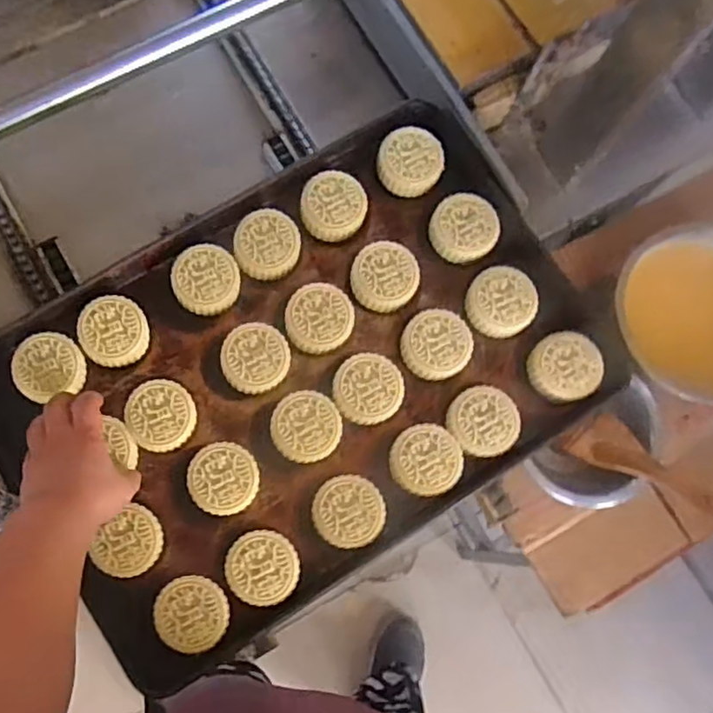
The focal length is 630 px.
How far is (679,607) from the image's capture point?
132.4 centimetres

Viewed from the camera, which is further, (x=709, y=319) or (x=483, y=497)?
(x=709, y=319)

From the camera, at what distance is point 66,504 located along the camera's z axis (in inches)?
16.69

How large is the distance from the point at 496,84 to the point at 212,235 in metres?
0.36

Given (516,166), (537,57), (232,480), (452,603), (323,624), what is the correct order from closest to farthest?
(232,480), (537,57), (516,166), (323,624), (452,603)

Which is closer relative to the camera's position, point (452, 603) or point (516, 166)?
point (516, 166)

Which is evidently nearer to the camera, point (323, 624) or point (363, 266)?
point (363, 266)

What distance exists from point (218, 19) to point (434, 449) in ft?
1.41

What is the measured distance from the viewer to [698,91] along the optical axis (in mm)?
872

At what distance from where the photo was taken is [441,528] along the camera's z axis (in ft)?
4.33

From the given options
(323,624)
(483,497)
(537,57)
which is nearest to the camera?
(483,497)

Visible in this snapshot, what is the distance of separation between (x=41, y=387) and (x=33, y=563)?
28.1 centimetres

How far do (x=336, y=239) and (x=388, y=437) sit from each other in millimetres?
225

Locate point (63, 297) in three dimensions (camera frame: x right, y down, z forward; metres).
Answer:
(-0.308, -0.059, 0.630)

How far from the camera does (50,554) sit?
377 mm

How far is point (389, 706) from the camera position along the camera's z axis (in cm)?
104.4

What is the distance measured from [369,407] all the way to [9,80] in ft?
1.43

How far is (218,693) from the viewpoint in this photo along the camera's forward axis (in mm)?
641

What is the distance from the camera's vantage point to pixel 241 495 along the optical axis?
0.60 metres

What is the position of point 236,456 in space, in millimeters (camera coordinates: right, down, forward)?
(-122, 103, 608)

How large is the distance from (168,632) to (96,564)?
0.09 m

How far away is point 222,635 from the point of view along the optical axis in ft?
1.82

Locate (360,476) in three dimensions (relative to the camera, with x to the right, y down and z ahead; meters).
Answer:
(0.001, 0.126, 0.637)
